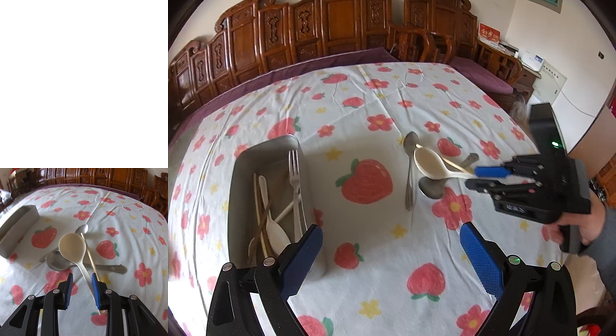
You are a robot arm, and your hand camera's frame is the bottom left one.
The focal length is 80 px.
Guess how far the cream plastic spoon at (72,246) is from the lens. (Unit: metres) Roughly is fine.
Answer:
about 0.16 m
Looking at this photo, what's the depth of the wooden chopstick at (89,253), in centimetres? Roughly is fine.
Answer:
about 17 cm
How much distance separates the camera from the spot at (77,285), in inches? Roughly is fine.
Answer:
about 6 in
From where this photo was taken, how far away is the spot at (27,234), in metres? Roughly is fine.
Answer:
about 0.22 m
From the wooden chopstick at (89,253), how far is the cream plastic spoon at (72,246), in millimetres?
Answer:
about 37 mm
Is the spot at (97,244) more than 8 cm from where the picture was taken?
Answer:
yes
